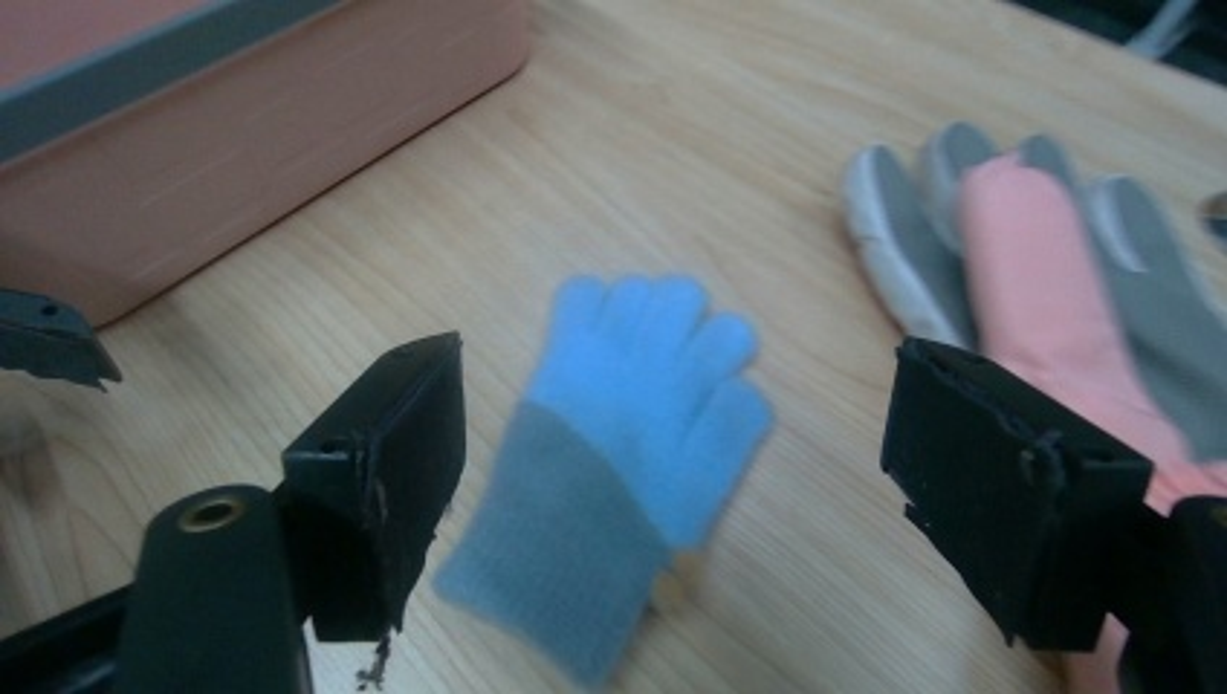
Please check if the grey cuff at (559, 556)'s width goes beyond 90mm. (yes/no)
no
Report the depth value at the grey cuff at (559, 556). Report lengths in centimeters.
17.8cm
